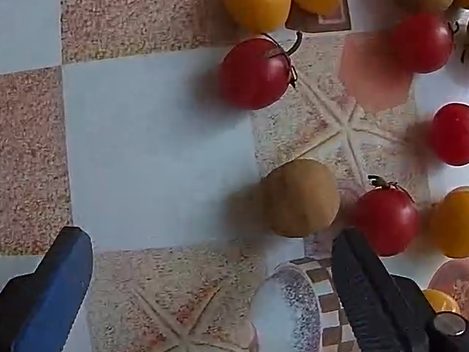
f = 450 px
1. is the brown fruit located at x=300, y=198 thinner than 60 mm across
Yep.
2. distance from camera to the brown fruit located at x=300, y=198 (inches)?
5.1 in.
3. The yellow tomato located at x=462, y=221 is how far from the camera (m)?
0.128 m.
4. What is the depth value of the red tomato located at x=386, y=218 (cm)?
12.9 cm.
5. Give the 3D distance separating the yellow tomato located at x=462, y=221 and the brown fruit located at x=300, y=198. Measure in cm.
5.8 cm.
